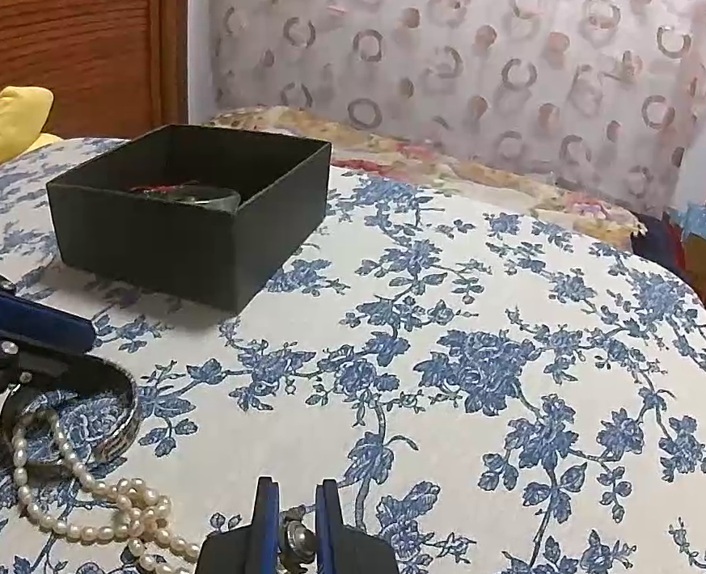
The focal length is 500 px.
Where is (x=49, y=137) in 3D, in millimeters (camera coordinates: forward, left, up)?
(725, 510, 285)

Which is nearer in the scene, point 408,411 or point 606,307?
point 408,411

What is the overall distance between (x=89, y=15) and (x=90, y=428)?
49.34 inches

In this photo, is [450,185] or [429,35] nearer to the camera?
[450,185]

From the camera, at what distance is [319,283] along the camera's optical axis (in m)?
0.28

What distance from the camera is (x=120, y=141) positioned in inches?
19.34

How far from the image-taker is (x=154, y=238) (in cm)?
23.8

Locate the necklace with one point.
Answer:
[106,491]

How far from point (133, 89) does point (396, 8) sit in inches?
47.95

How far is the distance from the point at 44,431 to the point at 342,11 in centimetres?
222.5

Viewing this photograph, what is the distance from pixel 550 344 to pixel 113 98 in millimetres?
1331

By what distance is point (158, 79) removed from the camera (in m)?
1.36

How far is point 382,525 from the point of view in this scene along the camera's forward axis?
15.6 cm

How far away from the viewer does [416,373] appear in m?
0.23

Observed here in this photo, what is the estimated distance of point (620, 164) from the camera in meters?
1.90

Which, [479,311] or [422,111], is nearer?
[479,311]

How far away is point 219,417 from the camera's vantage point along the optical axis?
189 mm

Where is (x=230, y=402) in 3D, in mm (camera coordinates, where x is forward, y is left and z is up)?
(197, 51, -47)
